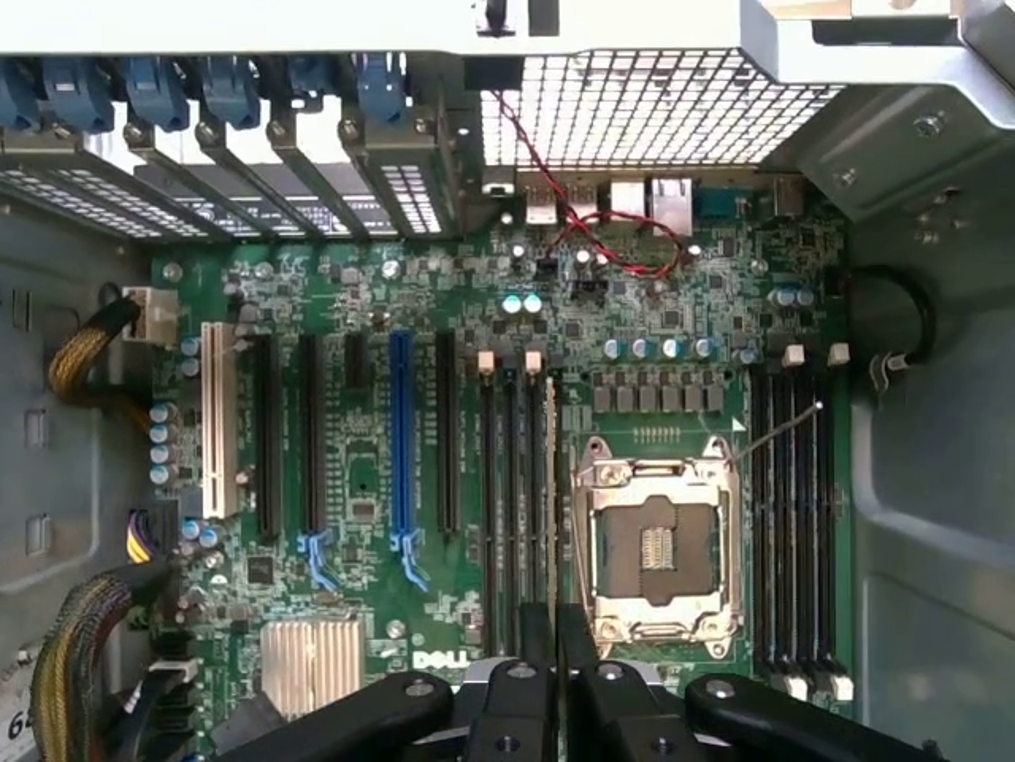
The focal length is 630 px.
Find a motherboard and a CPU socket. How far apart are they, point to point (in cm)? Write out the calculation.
Motherboard: at (414, 440), depth ≈ 28.7 cm
CPU socket: at (657, 523), depth ≈ 28.7 cm
Difference across the image ≈ 11.8 cm
Depth difference = 28.7 - 28.7 = 0.0 cm
Total distance = sqrt(difference across the image^2 + depth difference^2) = sqrt(11.8^2 + 0.0^2) = 11.8 cm
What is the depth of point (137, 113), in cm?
17.0
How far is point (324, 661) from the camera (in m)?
0.28
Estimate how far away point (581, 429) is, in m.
0.29
